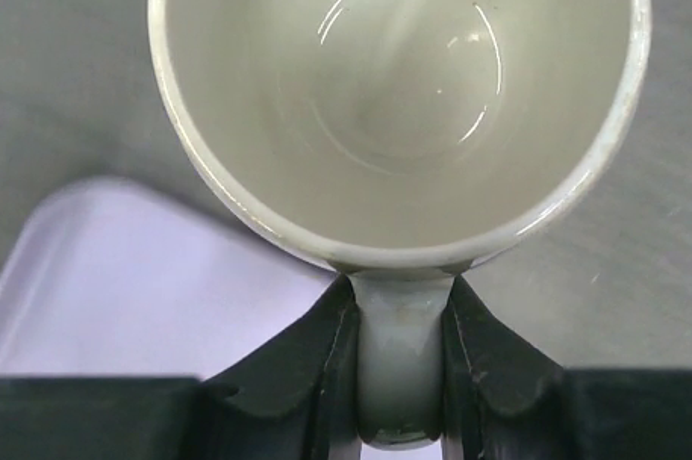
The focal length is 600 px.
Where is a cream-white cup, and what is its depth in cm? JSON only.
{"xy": [405, 38], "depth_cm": 15.3}
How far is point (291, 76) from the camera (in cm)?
14.3
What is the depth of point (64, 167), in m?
0.24
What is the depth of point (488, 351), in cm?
9.0
